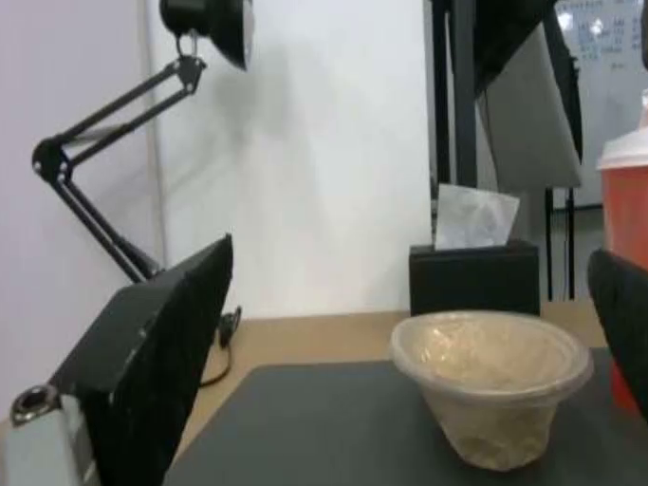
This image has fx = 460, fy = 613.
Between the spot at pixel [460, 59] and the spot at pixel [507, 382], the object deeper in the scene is the spot at pixel [460, 59].
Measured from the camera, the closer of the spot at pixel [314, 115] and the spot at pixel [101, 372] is the spot at pixel [101, 372].
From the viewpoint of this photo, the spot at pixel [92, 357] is 3.4 inches away.
